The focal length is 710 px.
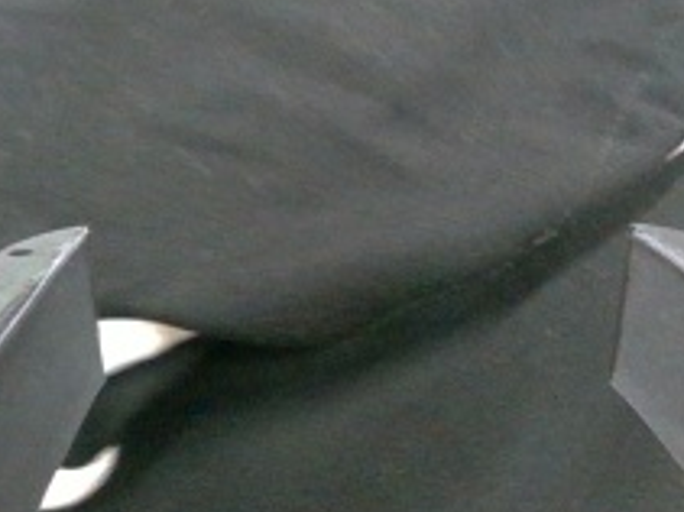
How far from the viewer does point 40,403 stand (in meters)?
0.085

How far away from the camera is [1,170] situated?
190 mm

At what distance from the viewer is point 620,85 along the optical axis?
0.734ft

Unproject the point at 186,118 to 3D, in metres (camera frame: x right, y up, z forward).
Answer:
(-0.046, 0.040, 0.201)

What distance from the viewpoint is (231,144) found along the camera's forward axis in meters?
0.200

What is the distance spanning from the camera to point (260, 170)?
0.654ft

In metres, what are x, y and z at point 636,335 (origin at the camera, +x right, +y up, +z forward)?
(0.041, -0.011, 0.102)

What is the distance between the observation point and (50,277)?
0.287 ft

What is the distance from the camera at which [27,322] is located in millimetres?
80

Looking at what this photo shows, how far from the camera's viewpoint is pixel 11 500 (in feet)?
0.253

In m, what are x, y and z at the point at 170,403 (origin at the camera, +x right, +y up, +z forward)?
(-0.043, -0.036, 0.175)

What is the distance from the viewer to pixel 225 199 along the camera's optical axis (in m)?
0.197
